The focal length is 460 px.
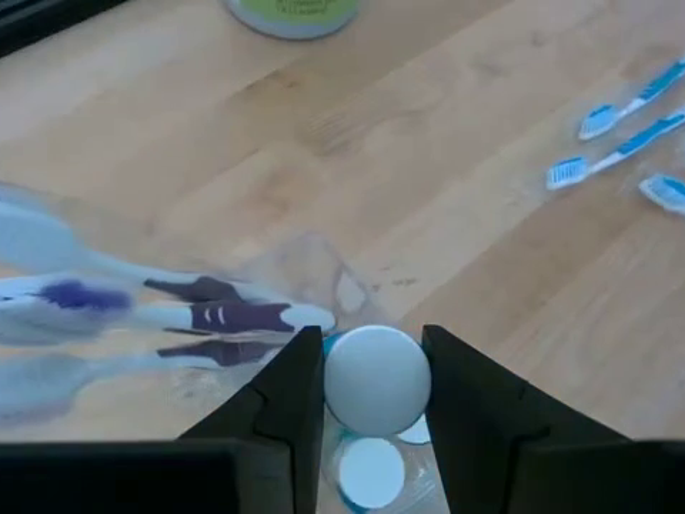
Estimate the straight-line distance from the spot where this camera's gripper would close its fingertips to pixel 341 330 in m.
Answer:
0.16

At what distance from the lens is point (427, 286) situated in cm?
28.2

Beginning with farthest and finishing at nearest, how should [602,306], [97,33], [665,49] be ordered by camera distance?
[665,49] > [97,33] > [602,306]

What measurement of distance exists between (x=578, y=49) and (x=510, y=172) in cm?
12.9

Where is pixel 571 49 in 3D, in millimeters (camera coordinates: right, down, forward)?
(174, -158, 358)

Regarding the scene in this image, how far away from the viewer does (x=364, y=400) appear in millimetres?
89

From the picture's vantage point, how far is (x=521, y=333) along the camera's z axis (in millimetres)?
278

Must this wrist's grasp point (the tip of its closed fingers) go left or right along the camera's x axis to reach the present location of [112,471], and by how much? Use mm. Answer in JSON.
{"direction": "left", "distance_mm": 24}

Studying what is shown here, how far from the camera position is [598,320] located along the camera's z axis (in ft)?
0.94

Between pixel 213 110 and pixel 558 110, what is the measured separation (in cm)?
24.3

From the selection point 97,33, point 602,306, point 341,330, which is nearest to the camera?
point 341,330

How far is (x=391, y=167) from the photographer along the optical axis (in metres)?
0.31

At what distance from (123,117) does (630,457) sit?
32.7 centimetres

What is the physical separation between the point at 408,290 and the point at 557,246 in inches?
4.06

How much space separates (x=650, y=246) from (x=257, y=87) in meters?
0.28

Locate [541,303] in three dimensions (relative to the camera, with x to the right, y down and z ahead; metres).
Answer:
(0.121, 0.028, 0.286)

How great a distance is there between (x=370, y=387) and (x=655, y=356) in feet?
0.88

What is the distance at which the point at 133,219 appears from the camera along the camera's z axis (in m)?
0.28

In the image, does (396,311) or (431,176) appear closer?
(396,311)

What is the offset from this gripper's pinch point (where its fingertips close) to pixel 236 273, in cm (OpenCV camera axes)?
(-6.9, -1.0, 16.2)

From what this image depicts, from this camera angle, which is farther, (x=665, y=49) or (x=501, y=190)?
(x=665, y=49)

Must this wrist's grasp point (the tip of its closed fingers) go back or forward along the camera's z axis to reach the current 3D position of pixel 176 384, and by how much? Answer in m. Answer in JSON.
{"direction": "forward", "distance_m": 0.137}

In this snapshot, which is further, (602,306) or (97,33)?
(97,33)

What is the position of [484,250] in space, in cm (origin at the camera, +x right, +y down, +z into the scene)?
(8.9, -0.4, 29.4)

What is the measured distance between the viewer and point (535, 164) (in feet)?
1.05

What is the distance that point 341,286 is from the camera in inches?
10.87

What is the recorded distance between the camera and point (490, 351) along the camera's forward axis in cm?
27.3
